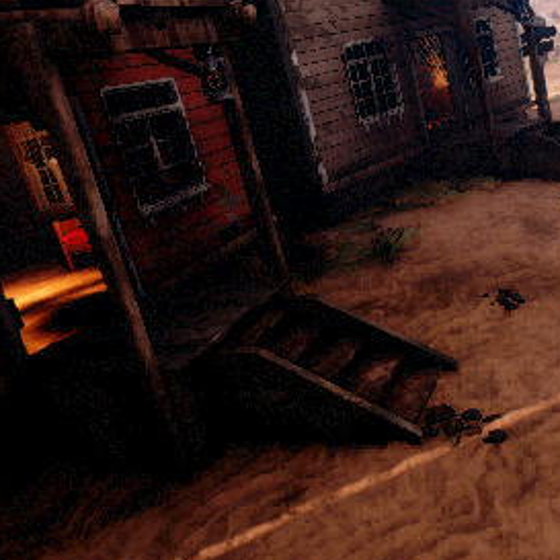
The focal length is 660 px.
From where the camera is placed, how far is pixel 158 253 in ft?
27.0

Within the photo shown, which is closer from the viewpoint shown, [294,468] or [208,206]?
[294,468]

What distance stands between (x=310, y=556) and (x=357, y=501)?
55 centimetres

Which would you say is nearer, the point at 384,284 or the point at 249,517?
the point at 249,517

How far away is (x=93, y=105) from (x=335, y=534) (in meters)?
5.39

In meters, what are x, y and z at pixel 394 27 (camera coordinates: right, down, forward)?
(2.36, -5.11, 12.78)

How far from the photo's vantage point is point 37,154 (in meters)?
28.6

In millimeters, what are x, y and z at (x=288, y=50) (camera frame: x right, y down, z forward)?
(192, -3928, 10997)

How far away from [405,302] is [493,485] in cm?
339

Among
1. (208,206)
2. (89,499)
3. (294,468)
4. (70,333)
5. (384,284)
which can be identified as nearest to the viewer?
(294,468)

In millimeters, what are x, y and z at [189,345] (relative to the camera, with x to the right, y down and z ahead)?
(-727, 538, 5750)

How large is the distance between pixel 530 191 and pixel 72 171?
8585mm

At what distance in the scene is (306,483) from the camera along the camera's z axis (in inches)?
193

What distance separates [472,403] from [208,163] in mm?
5414

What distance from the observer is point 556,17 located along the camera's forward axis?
48701 mm

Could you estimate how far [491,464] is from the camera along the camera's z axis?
4.48 meters

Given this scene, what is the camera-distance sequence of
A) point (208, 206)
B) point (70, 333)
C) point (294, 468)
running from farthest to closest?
point (208, 206)
point (70, 333)
point (294, 468)

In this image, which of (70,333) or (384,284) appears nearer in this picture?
(70,333)

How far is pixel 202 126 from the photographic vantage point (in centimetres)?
920

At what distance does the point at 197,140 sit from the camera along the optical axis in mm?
9072

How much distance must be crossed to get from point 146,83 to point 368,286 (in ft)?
12.2

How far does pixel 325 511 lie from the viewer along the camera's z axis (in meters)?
4.55

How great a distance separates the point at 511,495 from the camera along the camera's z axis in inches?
162
